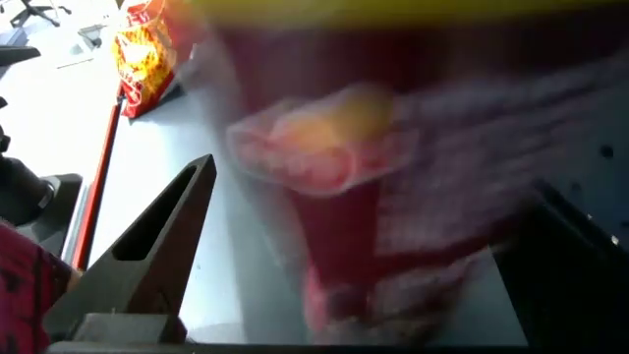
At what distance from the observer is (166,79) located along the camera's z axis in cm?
37.8

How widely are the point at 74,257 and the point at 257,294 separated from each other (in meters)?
0.145

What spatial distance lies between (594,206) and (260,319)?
185 millimetres

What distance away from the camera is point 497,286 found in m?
0.188

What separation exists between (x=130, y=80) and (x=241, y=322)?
30.9 cm

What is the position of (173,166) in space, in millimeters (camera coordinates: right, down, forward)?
(-123, -9, 282)

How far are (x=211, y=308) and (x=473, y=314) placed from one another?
15.3 cm

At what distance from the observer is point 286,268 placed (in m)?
0.210

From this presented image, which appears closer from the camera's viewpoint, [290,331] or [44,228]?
[290,331]

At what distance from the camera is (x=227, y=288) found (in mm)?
207

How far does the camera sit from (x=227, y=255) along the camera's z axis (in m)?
0.221

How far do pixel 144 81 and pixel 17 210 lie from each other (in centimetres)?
26.7

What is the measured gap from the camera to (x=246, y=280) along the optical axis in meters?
0.208

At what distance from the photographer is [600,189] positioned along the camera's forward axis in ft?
0.495

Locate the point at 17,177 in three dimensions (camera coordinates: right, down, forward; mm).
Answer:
(-393, 1, 426)

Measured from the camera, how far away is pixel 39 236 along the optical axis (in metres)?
0.438

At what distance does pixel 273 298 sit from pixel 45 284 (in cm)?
11.4

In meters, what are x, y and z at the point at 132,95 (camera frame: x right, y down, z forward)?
(-0.206, -0.092, 0.365)

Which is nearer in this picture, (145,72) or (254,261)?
(254,261)

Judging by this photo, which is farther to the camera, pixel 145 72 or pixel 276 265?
pixel 145 72

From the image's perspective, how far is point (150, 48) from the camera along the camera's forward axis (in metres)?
0.363
